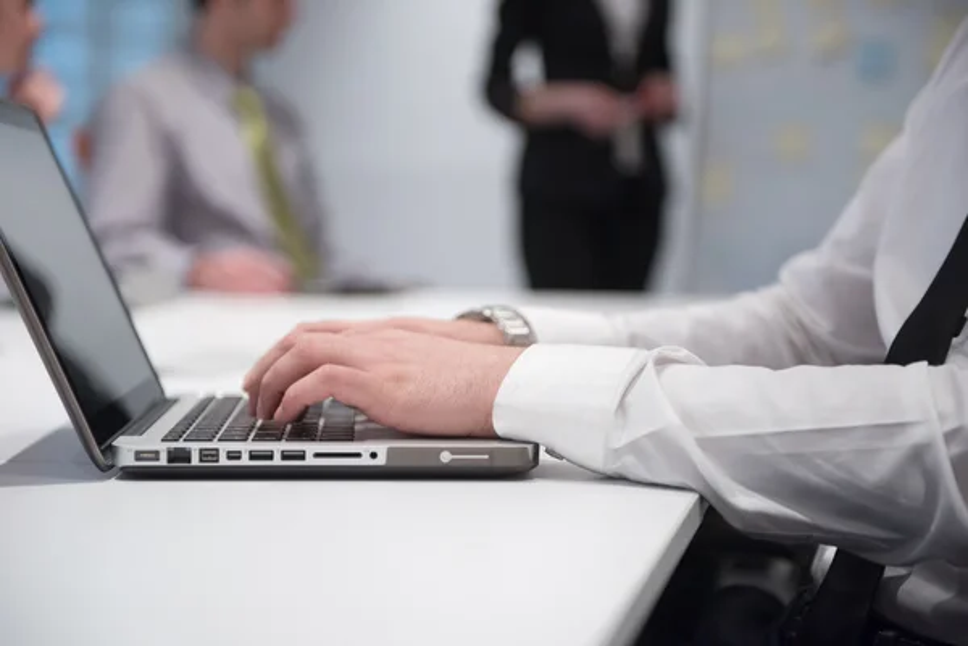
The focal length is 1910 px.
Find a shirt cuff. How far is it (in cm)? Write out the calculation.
Location: (567, 399)
Opposite edges: (494, 427), (647, 360)
Span in the image = sqrt((647 - 494)^2 + (427 - 360)^2) = 167 px
Real span ≈ 9.0 cm
Depth = focal length * real span / span in the image = 1910 * 9.0 / 167 = 102.9 cm
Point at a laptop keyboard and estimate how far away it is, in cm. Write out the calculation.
Location: (265, 430)
Opposite edges: (162, 438), (355, 423)
Span in the image = sqrt((355 - 162)^2 + (438 - 423)^2) = 194 px
Real span ≈ 10.9 cm
Depth = focal length * real span / span in the image = 1910 * 10.9 / 194 = 107.3 cm
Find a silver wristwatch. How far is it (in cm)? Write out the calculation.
Location: (504, 323)
Opposite edges: (465, 312), (536, 339)
Span in the image = sqrt((536 - 465)^2 + (339 - 312)^2) = 76 px
Real span ≈ 4.9 cm
Depth = focal length * real span / span in the image = 1910 * 4.9 / 76 = 123.1 cm
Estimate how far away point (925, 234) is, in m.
1.148
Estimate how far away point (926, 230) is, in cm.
114.9
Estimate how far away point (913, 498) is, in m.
0.983
